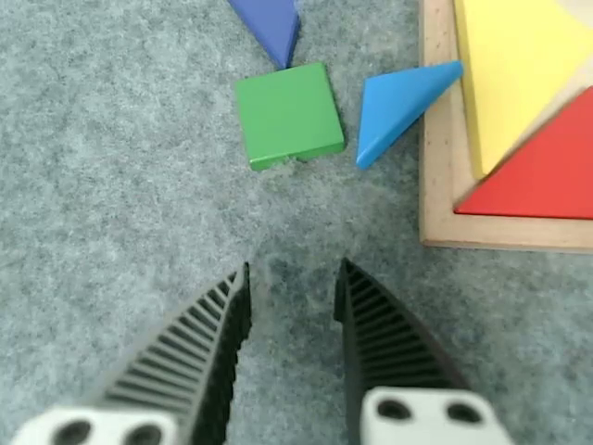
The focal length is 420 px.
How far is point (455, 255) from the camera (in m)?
0.148
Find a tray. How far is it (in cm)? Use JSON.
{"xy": [434, 139], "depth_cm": 14.8}
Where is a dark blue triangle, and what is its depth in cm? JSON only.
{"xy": [271, 22], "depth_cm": 16.4}
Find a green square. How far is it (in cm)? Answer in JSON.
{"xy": [289, 113], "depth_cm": 15.4}
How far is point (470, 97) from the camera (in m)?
0.150
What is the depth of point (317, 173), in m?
0.158
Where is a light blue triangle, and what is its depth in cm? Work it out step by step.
Pixel: (397, 108)
Endpoints: (372, 76), (414, 120)
Size in pixels = sqrt((414 - 372)**2 + (120 - 76)**2) = 61 px
Actual size ~ 2.3 cm
Depth = focal length * actual size / size in pixels = 420 * 2.3 / 61 = 15.8 cm
